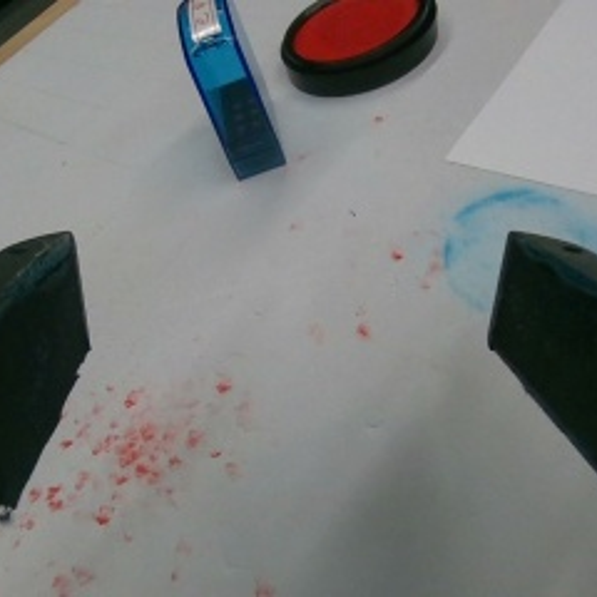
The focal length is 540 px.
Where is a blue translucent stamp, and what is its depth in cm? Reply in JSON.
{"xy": [215, 46], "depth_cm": 18.0}
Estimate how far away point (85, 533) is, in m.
0.15
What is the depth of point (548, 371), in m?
0.09
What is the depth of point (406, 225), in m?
0.18
